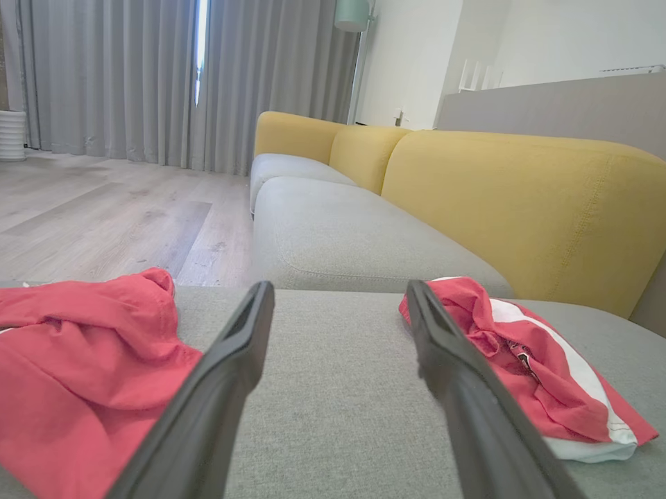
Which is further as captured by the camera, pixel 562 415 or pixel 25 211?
pixel 25 211

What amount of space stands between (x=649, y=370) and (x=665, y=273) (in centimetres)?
55.3

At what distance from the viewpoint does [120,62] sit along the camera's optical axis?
305.2 cm

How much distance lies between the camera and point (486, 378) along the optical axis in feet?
0.224

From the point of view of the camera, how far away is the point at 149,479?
5.0 centimetres

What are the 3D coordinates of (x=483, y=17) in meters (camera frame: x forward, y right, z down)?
(1.760, 0.780, -1.207)

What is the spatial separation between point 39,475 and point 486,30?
7.452 ft

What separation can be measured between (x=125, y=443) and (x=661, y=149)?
1.191 meters

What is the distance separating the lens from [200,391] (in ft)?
0.213

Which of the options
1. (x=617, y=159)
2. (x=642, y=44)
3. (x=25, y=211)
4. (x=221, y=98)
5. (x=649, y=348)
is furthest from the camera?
(x=221, y=98)

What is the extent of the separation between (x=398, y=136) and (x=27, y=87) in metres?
3.275

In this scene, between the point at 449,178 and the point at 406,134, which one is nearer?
the point at 449,178

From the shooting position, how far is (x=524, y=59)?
165.8 centimetres

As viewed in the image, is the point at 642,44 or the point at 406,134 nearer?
the point at 642,44

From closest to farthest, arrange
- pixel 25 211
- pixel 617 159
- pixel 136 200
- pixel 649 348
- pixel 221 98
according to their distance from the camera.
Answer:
1. pixel 649 348
2. pixel 617 159
3. pixel 25 211
4. pixel 136 200
5. pixel 221 98

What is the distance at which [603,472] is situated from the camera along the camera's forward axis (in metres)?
0.232

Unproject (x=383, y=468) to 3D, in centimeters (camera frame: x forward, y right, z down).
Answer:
(21.1, 3.3, 14.3)

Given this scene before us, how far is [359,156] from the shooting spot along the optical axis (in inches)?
82.40

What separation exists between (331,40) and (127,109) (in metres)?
2.029

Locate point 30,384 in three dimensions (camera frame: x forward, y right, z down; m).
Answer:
(0.186, -0.174, 0.078)

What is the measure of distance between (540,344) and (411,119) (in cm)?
211.5

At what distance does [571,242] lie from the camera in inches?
28.06

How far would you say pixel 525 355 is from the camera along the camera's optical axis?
0.919 ft
